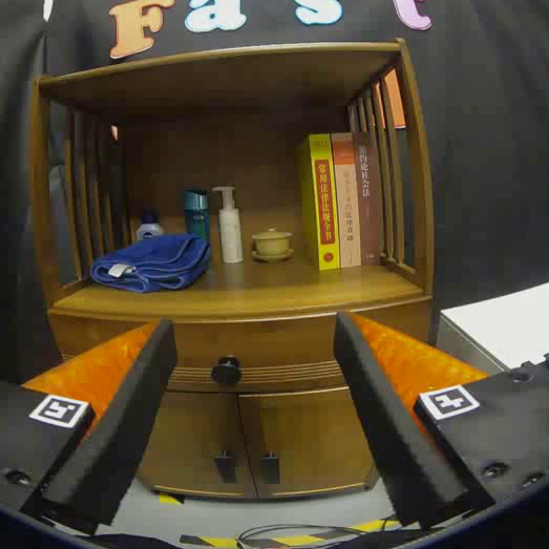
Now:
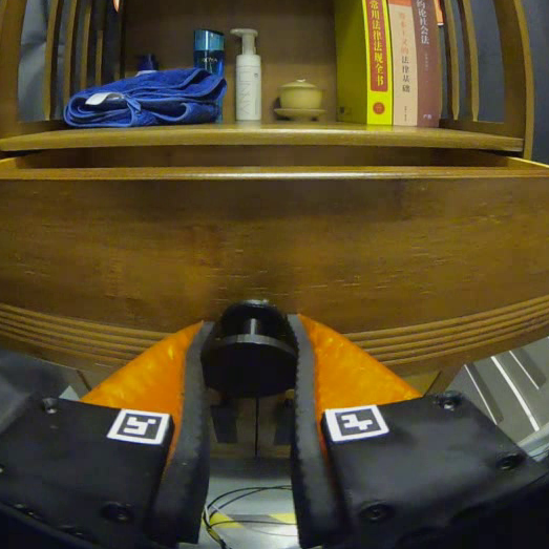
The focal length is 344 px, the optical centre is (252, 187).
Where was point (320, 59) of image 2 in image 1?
[288, 201]
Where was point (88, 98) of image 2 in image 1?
[109, 268]
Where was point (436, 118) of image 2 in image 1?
[377, 256]
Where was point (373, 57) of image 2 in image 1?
[322, 216]
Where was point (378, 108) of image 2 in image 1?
[328, 257]
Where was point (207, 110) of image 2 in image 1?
[197, 272]
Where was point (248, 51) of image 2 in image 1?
[228, 206]
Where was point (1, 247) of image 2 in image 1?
hidden
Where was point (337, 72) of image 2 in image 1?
[301, 217]
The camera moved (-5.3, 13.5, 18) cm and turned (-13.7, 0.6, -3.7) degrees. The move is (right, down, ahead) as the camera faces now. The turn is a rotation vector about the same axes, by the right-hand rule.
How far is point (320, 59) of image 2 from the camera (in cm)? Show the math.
Match in image 1: (288, 201)
Lens distortion: too large to triangulate
Depth by eye ≈ 61.1 cm
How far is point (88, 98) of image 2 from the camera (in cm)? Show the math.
Match in image 1: (109, 268)
Lens distortion: too large to triangulate
Depth by eye ≈ 38.7 cm
